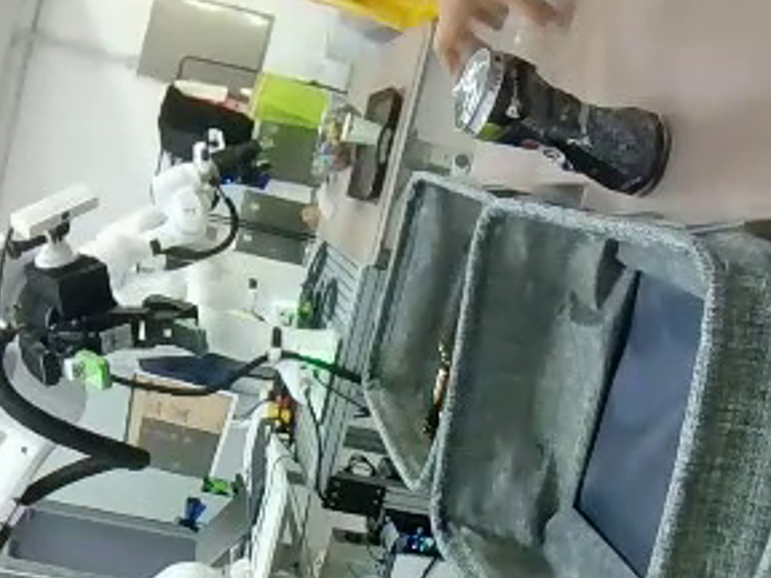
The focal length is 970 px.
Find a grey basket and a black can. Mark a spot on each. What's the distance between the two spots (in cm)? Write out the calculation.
Grey basket: pixel (544, 311), depth ≈ 61.3 cm
Black can: pixel (617, 148), depth ≈ 57.5 cm
Gap across the image ≈ 10.8 cm
Depth gap = 61.3 - 57.5 = 3.8 cm
Straight-line distance = √(gap across the image² + depth gap²) = √(10.8² + 3.8²) = 11.4 cm
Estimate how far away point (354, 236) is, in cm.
251.4
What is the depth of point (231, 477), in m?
3.40
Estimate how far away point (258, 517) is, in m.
2.80
